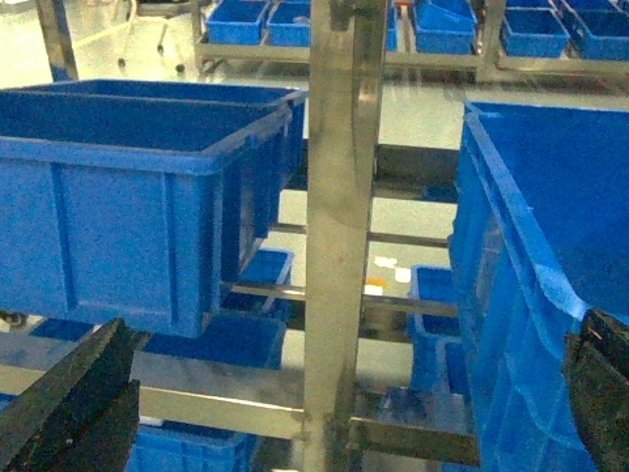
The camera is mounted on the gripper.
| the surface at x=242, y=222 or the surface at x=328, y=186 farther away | the surface at x=242, y=222 |
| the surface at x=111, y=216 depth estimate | 0.44 m |
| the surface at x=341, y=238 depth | 0.33 m |
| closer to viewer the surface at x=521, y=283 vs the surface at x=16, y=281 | the surface at x=521, y=283 |
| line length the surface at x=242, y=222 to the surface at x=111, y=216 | 0.15 m |
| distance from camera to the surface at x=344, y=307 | 0.36 m |
